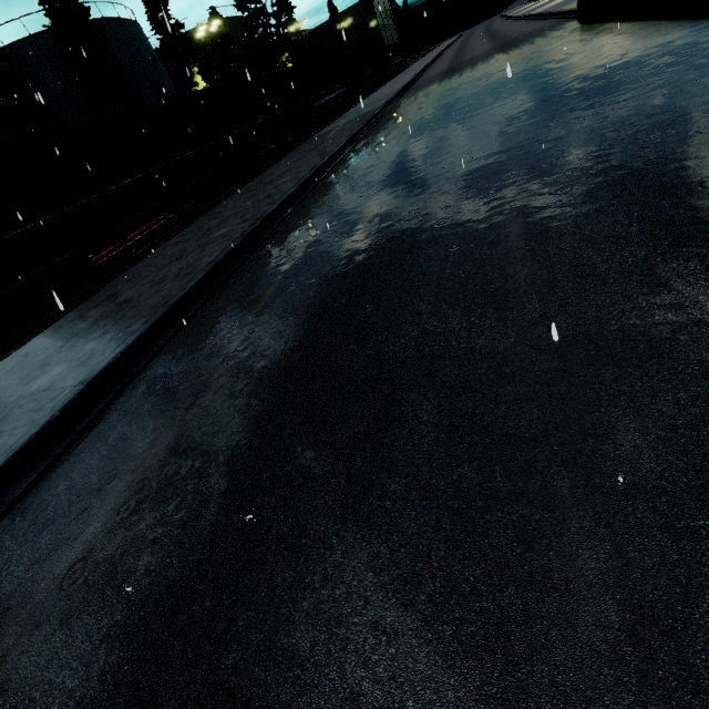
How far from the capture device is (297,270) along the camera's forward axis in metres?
6.14

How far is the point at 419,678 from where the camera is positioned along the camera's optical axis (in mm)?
1573

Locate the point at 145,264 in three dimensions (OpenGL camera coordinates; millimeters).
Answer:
(-6457, 2792, -10961)

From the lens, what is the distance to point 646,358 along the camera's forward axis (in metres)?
2.34

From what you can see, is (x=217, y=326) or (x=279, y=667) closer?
(x=279, y=667)

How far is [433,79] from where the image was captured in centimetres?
2609

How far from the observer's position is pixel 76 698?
6.80 ft

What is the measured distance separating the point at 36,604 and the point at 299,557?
2.27m

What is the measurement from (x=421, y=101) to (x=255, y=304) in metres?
18.3

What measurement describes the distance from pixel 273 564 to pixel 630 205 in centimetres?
477

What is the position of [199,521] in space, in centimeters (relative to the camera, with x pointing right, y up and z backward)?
(-119, -128, -273)

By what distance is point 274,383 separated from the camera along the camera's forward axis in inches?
149

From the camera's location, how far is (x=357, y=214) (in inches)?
289

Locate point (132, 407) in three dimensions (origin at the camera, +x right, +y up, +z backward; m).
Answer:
(-2.89, -0.68, -4.61)

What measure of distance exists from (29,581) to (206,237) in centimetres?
934

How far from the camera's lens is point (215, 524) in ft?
8.70

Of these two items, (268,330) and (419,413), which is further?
(268,330)

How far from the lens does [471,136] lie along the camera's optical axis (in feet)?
28.4

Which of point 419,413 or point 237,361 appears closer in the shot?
point 419,413

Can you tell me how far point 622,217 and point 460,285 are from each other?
5.75 ft

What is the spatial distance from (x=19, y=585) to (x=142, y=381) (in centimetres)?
265

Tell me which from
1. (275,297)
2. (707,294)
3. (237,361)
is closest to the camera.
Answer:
(707,294)

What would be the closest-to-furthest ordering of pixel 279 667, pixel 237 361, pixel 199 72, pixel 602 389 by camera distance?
pixel 279 667 < pixel 602 389 < pixel 237 361 < pixel 199 72
